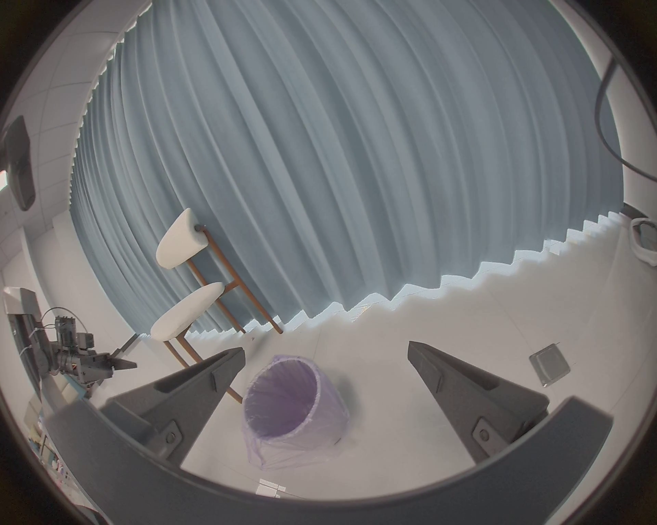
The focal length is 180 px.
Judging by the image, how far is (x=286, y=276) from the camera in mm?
809

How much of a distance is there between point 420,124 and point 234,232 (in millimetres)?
889

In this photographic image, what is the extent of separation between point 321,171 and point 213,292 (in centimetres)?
65.9

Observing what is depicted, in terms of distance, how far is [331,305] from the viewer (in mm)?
975

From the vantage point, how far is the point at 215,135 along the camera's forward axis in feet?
1.870

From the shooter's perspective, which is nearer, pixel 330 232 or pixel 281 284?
pixel 330 232

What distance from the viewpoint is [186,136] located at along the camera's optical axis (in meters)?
0.571

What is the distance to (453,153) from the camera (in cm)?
50.3

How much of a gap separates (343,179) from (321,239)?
0.250 metres

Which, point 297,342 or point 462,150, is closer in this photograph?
point 462,150

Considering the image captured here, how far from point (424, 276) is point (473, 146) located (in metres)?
0.576

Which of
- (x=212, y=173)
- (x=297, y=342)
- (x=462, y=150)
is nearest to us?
(x=462, y=150)

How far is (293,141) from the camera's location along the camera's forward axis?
0.580m

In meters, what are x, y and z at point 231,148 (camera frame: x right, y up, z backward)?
(-0.397, 0.471, -0.599)

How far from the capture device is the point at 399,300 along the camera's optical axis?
0.789m

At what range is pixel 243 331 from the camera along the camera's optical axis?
3.553 ft

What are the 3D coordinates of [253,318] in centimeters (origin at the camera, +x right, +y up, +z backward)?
(-48.5, -35.8, -107.3)

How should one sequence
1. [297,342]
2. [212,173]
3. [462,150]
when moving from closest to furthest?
[462,150] < [212,173] < [297,342]

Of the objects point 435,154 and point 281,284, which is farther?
point 281,284

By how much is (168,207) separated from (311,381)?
111.1 centimetres

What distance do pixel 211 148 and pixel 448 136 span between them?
0.965 m

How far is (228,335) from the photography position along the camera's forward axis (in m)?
1.138

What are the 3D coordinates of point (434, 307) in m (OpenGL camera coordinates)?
(0.441, -0.183, -0.657)
